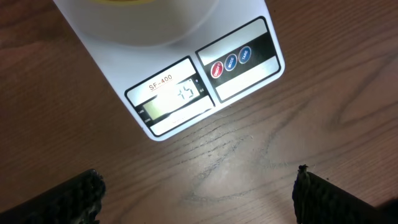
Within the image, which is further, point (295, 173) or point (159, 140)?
point (295, 173)

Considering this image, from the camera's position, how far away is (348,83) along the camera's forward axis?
224 mm

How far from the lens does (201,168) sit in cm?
23.4

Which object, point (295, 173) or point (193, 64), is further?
point (295, 173)

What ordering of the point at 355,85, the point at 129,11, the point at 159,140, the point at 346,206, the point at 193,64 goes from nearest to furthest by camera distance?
the point at 346,206, the point at 129,11, the point at 193,64, the point at 159,140, the point at 355,85

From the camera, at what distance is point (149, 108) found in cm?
18.8

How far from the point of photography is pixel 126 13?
0.516ft

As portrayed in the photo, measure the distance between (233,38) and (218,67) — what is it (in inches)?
1.12

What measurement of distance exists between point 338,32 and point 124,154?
0.260 m

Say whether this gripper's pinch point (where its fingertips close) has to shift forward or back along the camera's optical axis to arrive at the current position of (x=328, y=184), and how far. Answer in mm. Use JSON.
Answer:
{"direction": "back", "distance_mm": 19}

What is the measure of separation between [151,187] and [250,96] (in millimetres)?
152

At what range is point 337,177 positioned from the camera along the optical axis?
0.258 metres

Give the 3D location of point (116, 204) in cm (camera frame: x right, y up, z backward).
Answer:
(-9.8, -10.8, -23.4)

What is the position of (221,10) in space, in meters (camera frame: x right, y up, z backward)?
(0.017, 0.085, -0.168)

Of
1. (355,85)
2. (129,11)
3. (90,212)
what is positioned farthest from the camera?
(355,85)

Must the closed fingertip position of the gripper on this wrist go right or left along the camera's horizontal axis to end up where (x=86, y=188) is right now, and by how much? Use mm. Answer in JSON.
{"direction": "left", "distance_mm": 48}

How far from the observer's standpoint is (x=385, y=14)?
0.208 meters

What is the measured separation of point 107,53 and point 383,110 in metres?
0.308

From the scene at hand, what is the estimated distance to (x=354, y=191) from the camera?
268 mm

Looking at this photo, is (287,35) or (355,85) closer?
(287,35)

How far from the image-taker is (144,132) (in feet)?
0.703

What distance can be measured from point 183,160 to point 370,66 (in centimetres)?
23.3

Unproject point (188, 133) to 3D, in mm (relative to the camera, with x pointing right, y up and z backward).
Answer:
(-13, -23, -220)

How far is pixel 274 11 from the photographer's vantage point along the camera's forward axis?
19.5cm

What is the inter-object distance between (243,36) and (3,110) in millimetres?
237

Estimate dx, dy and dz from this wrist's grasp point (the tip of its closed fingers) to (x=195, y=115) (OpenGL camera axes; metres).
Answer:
(-0.003, 0.031, -0.104)

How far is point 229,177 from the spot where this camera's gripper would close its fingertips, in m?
0.157
